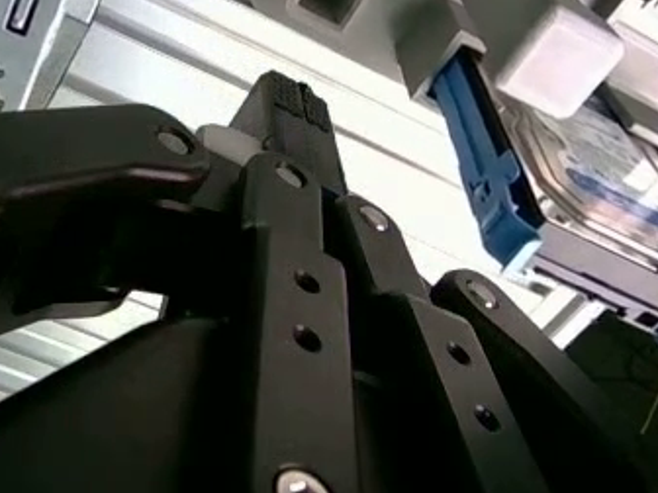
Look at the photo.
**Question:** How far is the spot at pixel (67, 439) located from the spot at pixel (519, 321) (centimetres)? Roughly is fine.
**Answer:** Approx. 8 cm.

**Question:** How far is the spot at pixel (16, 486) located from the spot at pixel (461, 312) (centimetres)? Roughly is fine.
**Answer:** Approx. 8 cm.

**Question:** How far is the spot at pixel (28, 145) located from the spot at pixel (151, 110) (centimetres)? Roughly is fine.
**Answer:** Approx. 3 cm.

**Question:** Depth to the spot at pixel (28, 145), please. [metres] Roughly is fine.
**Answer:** Approx. 0.09 m.

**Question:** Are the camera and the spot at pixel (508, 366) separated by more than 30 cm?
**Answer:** No.

